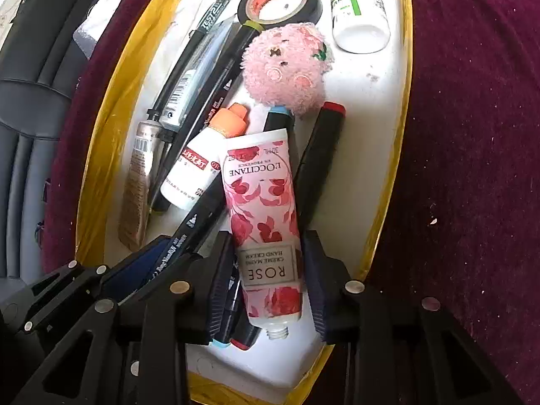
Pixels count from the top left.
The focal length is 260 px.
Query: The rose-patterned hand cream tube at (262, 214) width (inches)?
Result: That'd be about 1.2 inches.
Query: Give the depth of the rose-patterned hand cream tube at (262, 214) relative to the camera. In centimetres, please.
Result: Maybe 11.8 centimetres.
